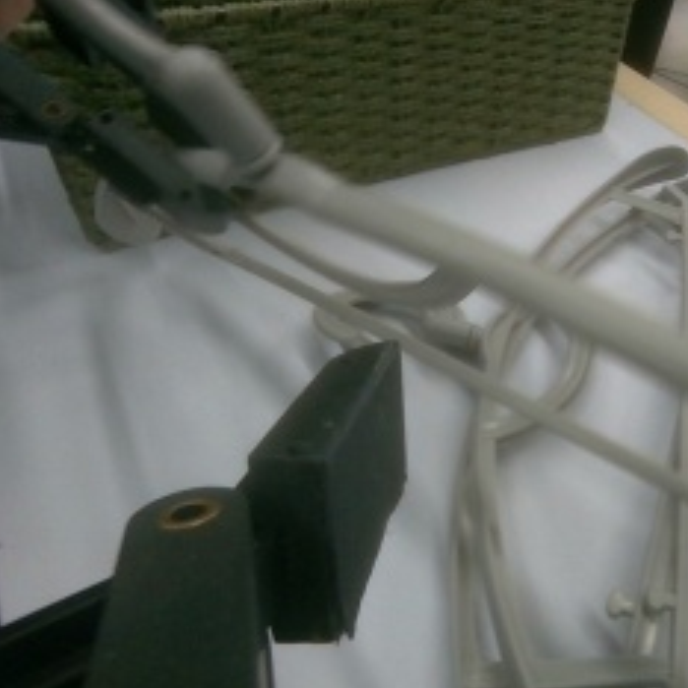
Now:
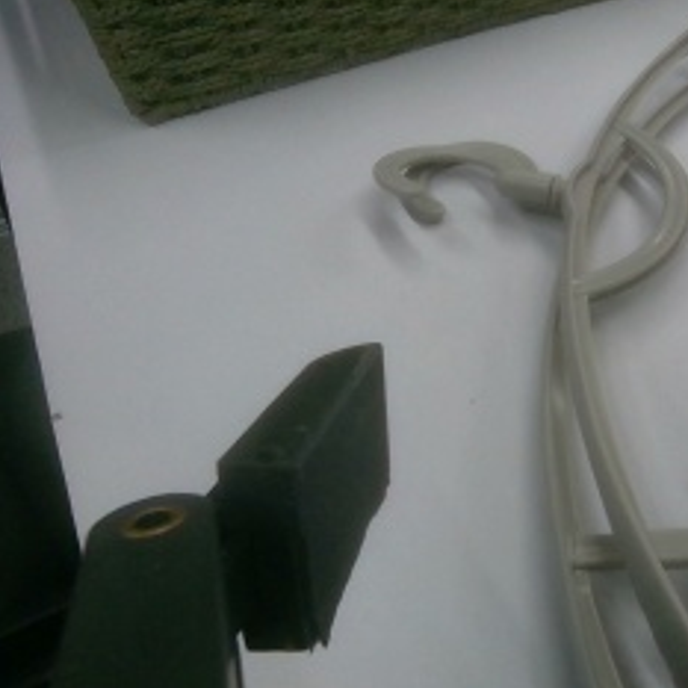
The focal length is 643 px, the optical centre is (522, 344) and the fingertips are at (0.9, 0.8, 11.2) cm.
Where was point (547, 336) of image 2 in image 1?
[458, 475]
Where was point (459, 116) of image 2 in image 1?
[393, 257]
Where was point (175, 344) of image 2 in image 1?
[116, 471]
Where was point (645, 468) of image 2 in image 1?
[537, 597]
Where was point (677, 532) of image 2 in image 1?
[560, 660]
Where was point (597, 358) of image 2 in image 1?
[501, 496]
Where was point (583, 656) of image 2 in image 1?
out of view
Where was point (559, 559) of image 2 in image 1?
[456, 685]
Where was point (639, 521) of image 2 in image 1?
[525, 651]
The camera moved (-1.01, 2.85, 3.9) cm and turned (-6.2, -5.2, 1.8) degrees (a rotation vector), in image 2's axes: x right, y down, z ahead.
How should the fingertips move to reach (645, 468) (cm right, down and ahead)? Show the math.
In image 1: (537, 597)
Lens distortion: small
Without the rotation = (537, 597) rotated by (6.2, 5.2, -1.8) degrees = (601, 520)
Disparity in y = 520 - 468 = 52 px
Pixels from centre = 520 - 344 = 176 px
Depth = (focal length * move down - pixels from centre * move ahead) / disparity = (643 * 2.85 - 176 * 3.9) / 52 = (1832.55 - 686.4) / 52 = 1146.15 / 52 = 22.0 cm
Right of the camera = (x - centre x) * depth / focal length = (645 - 522) * 22.0 / 643 = 4.2 cm
Down from the camera = (y - centre y) * depth / focal length = (468 - 344) * 22.0 / 643 = 4.2 cm
From the fingertips = (right, down, depth) - fingertips = (4.2, 4.2, 22.0) - (0.9, 0.8, 11.2) = (3.3, 3.4, 10.8) cm
Between the fingers? no
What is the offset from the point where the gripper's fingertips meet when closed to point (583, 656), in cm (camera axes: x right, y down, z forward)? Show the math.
In image 1: out of view, so can't triangulate
Estimated depth: about 17.3 cm
Right of the camera = (x - centre x) * depth / focal length = (583 - 522) * 17.3 / 643 = 1.6 cm
Down from the camera = (y - centre y) * depth / focal length = (656 - 344) * 17.3 / 643 = 8.4 cm
From the fingertips = (right, down, depth) - fingertips = (1.6, 8.4, 17.3) - (0.9, 0.8, 11.2) = (0.7, 7.6, 6.1) cm
Between the fingers? no
